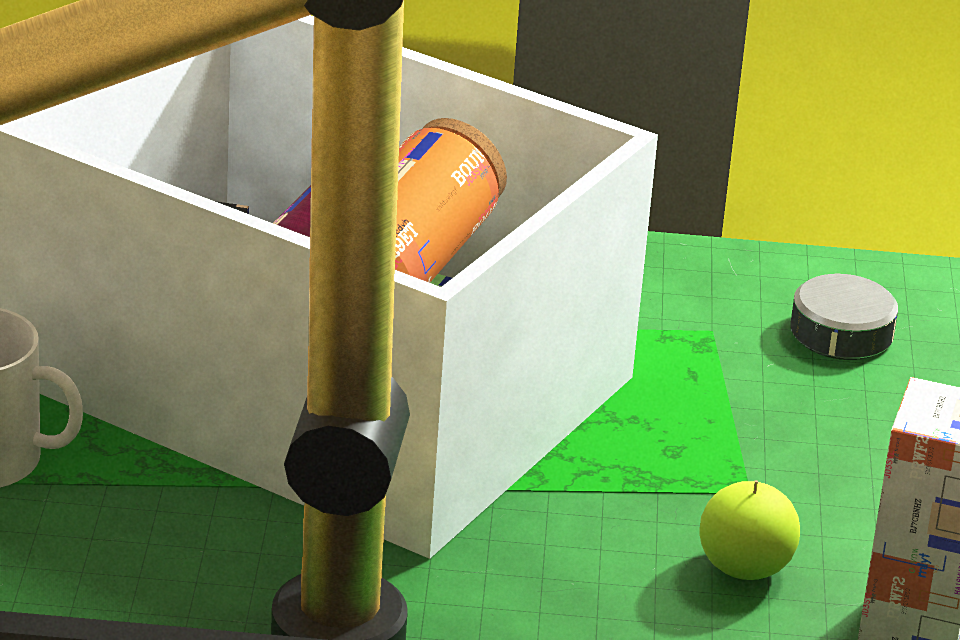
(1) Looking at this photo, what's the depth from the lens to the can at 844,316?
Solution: 251 cm
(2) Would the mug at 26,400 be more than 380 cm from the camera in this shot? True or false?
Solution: false
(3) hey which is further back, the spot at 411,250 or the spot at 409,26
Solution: the spot at 409,26
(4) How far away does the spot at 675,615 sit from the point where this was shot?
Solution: 221 cm
